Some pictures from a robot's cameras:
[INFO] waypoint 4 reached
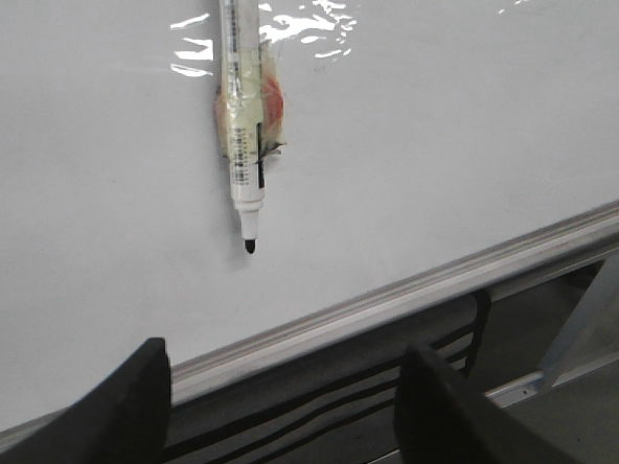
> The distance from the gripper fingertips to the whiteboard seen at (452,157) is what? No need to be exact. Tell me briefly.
Close to 0.18 m.
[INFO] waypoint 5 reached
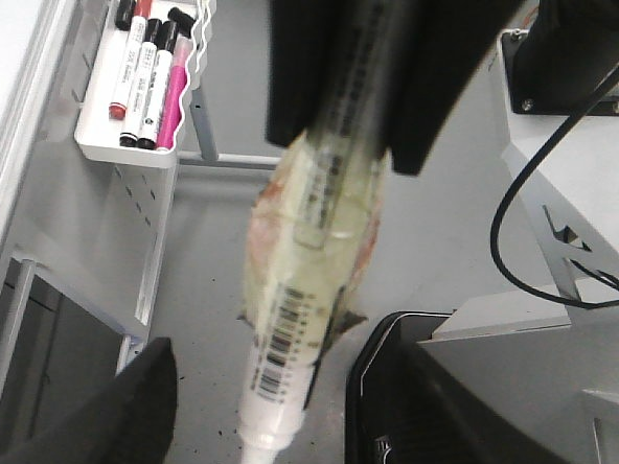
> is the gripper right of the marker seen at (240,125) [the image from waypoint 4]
yes
